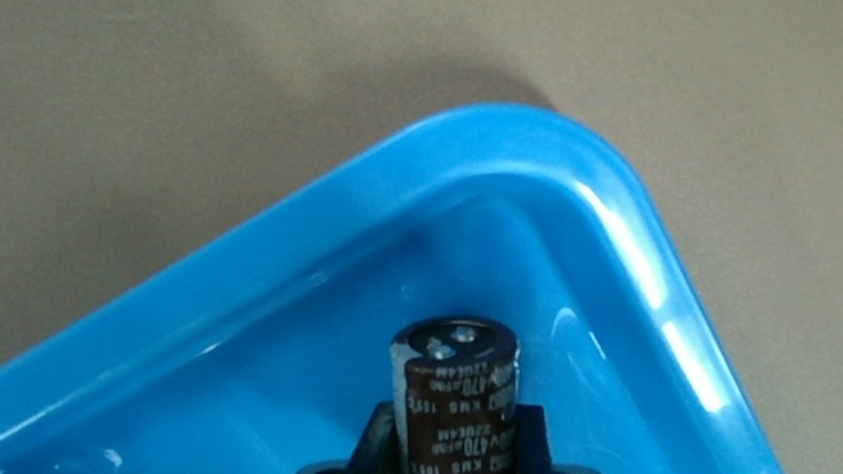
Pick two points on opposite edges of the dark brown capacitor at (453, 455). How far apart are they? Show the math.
Actual span ≈ 2.6 cm
Endpoints: (400, 455), (514, 455)
Apparent span = 514 − 400 = 114 px
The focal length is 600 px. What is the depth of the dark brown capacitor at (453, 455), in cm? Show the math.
Depth = focal length × actual span ÷ apparent span = 600 × 2.6 ÷ 114 = 13.7 cm
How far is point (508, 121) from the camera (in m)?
0.114
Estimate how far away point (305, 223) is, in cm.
11.5
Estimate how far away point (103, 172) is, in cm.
13.9
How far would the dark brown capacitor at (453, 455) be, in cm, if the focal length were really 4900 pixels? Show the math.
Depth = focal length × actual span ÷ apparent span = 4900 × 2.6 ÷ 114 = 111.8 cm
